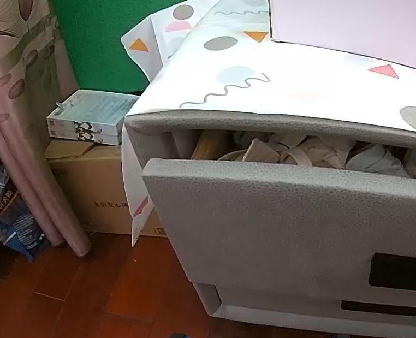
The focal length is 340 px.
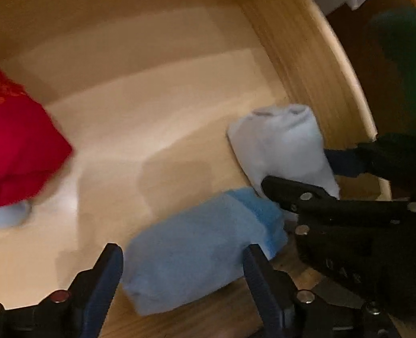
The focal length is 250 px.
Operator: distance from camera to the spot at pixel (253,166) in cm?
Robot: About 17.5 cm.
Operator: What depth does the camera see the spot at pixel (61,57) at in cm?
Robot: About 13.6 cm.
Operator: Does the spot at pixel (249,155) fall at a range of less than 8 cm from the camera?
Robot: No.
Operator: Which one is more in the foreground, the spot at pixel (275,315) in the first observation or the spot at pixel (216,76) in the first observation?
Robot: The spot at pixel (216,76) in the first observation.
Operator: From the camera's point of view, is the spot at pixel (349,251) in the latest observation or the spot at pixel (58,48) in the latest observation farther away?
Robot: The spot at pixel (58,48) in the latest observation.
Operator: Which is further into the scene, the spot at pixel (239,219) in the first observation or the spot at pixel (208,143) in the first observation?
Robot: The spot at pixel (208,143) in the first observation.
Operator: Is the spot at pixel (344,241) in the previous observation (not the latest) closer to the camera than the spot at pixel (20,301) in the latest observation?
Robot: No.
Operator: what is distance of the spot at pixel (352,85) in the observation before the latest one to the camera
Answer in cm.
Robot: About 22.5 cm.
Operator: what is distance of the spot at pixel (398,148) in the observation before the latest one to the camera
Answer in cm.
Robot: About 29.5 cm.
